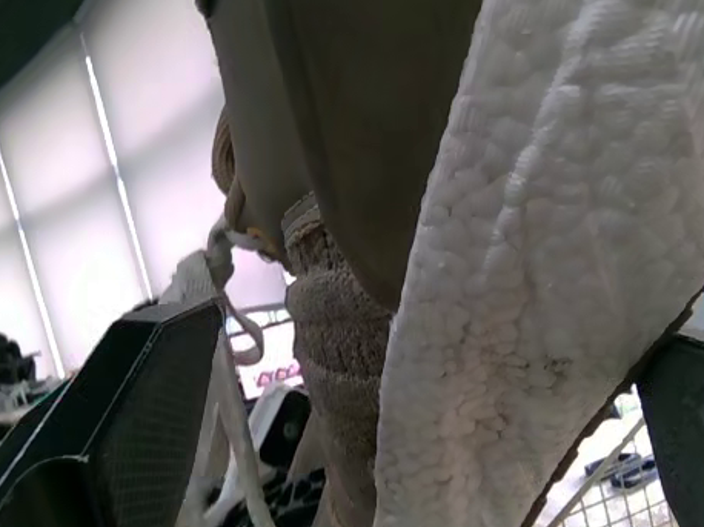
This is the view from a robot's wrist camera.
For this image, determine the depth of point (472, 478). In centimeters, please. about 9.6 cm
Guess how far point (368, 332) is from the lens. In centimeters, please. about 11.4 cm
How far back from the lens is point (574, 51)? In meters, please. about 0.069 m
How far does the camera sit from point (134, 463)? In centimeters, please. about 6.9 cm
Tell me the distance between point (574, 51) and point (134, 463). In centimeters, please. about 6.9 cm
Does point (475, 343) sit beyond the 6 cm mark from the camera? yes
